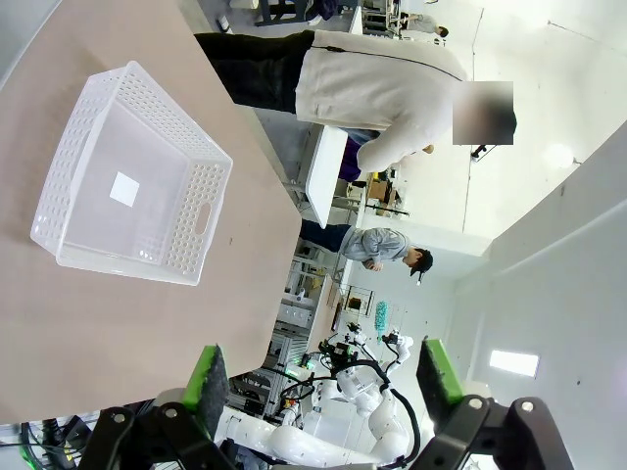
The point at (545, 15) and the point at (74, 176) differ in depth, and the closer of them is the point at (74, 176).
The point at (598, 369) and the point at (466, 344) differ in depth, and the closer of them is the point at (598, 369).
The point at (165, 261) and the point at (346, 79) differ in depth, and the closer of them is the point at (165, 261).
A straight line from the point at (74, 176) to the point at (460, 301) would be 5.7 m long.
